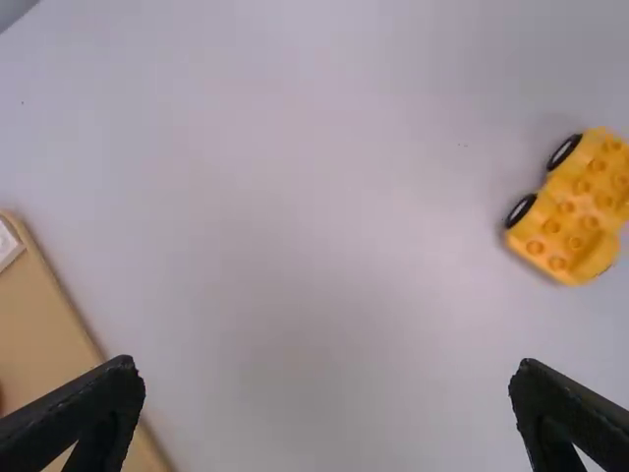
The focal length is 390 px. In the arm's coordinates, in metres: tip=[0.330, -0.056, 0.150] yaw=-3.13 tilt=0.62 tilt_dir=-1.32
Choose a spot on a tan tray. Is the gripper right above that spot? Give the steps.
Tan tray: pixel (39, 339)
Spot straight below the gripper: (368, 323)
Gap right in the image ≈ -0.258 m
Gap up in the image ≈ -0.013 m
Image right, in the arm's axes = (cos(yaw), sin(yaw)) = (cos(-3.13), sin(-3.13)) = (-1.000, -0.012)
Image up, in the arm's axes = (-sin(yaw), cos(yaw)) = (0.012, -1.000)
Move = gap right × image right + gap up × image up = -0.258 × (-1.000, -0.012) + (-0.013) × (0.012, -1.000) = (0.258, 0.016) m
Target = tip + move = (0.330, -0.056) + (0.258, 0.016) = (0.588, -0.040) m
Distance to move = √(0.258² + 0.016²) = 0.258 m
Lined up (within 0.02 m)? 0.258 ≥ 0.02, so no
